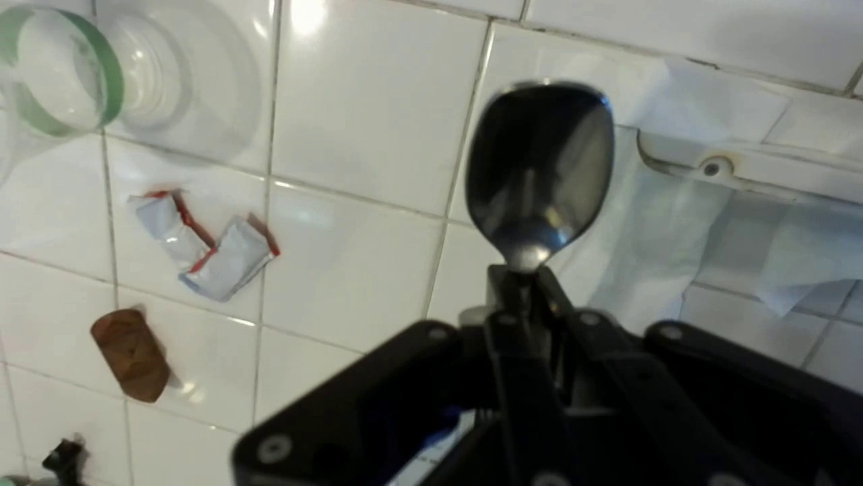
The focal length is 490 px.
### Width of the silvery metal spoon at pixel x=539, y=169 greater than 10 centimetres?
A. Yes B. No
B. No

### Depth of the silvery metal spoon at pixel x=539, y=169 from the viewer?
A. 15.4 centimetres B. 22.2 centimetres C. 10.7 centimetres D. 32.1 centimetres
A. 15.4 centimetres

